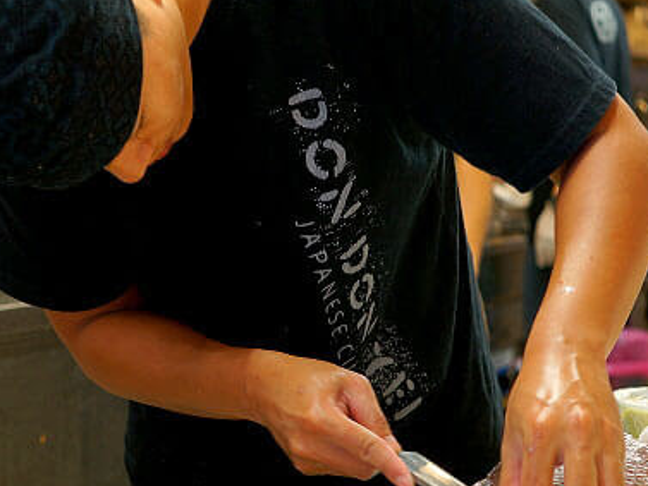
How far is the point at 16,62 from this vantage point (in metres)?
1.02

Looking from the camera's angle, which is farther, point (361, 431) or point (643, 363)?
point (643, 363)

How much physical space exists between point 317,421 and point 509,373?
331 centimetres

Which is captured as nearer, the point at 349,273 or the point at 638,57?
the point at 349,273

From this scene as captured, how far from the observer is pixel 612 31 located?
363cm

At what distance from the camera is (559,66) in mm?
1287

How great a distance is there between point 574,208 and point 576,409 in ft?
0.78

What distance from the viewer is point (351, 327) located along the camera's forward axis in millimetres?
1455

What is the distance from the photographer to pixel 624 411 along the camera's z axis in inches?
63.4

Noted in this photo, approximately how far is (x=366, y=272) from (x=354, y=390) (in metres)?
0.21

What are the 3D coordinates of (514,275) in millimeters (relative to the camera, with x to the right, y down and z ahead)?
(753, 128, 5207)

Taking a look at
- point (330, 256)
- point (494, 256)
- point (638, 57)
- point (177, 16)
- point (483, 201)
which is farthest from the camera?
point (638, 57)

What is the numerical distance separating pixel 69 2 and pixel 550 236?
119 inches

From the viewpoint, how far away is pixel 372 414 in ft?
4.15

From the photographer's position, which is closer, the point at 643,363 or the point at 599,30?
the point at 599,30

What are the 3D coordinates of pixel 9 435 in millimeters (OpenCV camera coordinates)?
(-732, 447, 3056)

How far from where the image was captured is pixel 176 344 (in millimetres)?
1428

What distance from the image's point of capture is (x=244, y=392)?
1334mm

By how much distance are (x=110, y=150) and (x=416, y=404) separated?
566mm

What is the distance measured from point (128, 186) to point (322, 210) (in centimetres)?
21

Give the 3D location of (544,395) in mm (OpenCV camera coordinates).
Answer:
(191, 133, 1151)

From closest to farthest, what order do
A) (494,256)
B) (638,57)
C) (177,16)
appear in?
(177,16) → (494,256) → (638,57)

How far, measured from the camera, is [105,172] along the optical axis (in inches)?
54.7
